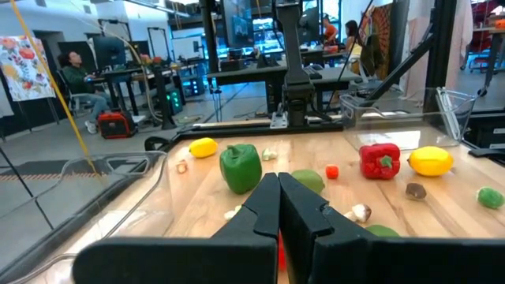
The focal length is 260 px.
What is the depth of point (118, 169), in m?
0.449
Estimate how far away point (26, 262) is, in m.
0.335
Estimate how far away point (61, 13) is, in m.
4.696
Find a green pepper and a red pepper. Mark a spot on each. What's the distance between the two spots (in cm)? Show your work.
Green pepper: pixel (239, 158), depth ≈ 44.3 cm
Red pepper: pixel (379, 155), depth ≈ 45.4 cm
Offset in the image plane ≈ 25.0 cm
Depth offset = 45.4 - 44.3 = 1.1 cm
Straight-line distance = √(offset in the image plane² + depth offset²) = √(25.0² + 1.1²) = 25.0 cm
